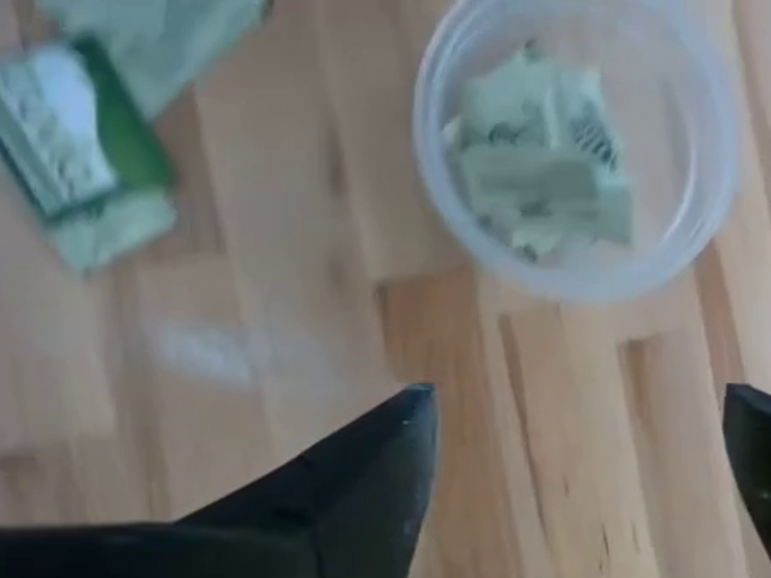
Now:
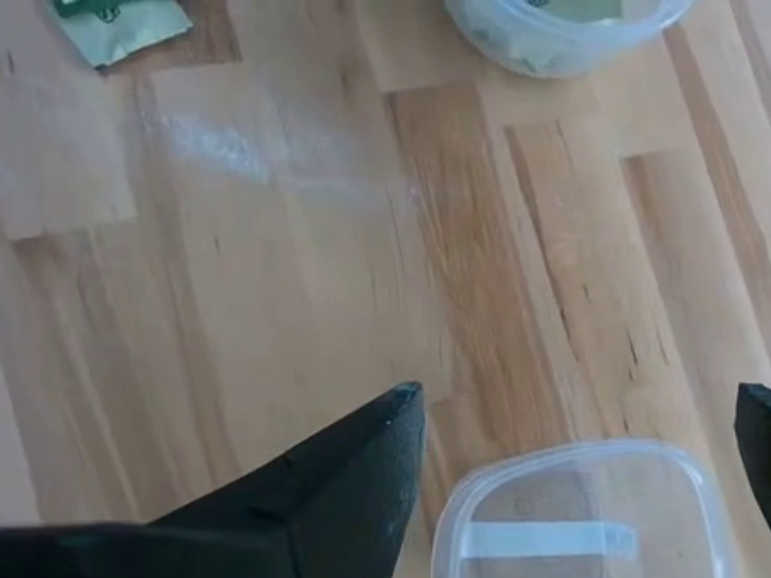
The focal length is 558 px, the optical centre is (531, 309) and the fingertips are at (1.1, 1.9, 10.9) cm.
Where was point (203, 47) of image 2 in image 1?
[188, 242]
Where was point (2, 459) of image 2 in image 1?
out of view
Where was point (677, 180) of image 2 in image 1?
[674, 362]
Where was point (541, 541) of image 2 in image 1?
out of view
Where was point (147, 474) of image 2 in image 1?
out of view
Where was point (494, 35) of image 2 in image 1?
[498, 219]
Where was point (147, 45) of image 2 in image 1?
[132, 247]
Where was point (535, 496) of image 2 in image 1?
out of view
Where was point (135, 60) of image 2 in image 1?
[119, 264]
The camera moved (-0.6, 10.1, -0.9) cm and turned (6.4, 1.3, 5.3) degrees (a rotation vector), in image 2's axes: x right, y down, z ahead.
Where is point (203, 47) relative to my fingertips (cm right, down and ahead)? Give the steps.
Match in image 1: (188, 242)
Lens distortion: small
Corrected for the turn = (188, 242) rotated by (-6.4, -1.3, -5.3) degrees = (170, 337)
Shift in y = 337 - 47 = 290 px
Pixels from centre = 337 - 309 = 28 px
Depth = (focal length × move down - pixels from centre × move ahead) / shift = (558 × 10.1 - 28 × (-0.9)) / 290 = (5635.8 - (-25.2)) / 290 = 5661 / 290 = 19.5 cm
Right of the camera ≈ -11.6 cm
Down from the camera ≈ -9.4 cm
Offset = (right, down, depth) - fingertips = (-11.6, -9.4, 19.5) - (1.1, 1.9, 10.9) = (-12.7, -11.3, 8.6) cm
If I closed now, would that point be between the fingertips? no
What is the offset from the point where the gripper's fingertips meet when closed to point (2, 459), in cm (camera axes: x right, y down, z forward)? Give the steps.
Match in image 1: out of view, so can't triangulate
Depth by eye ≈ 16.1 cm
Right of the camera ≈ -15.5 cm
Down from the camera ≈ 4.4 cm
Offset = (right, down, depth) - fingertips = (-15.5, 4.4, 16.1) - (1.1, 1.9, 10.9) = (-16.6, 2.5, 5.2) cm
If I closed now, would that point be between the fingertips? no
